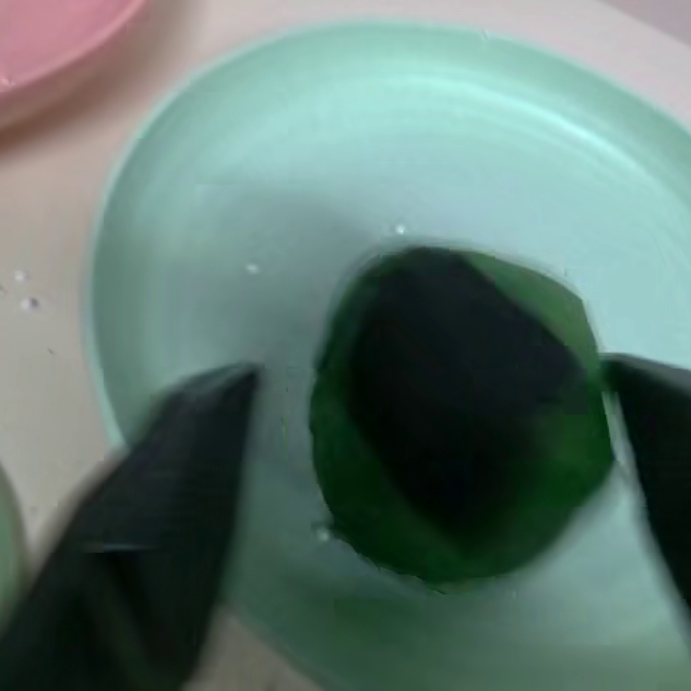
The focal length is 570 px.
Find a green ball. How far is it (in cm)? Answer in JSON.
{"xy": [461, 435], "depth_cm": 8.1}
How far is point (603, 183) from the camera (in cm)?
19.1
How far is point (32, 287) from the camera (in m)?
0.129
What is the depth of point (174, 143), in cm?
14.6
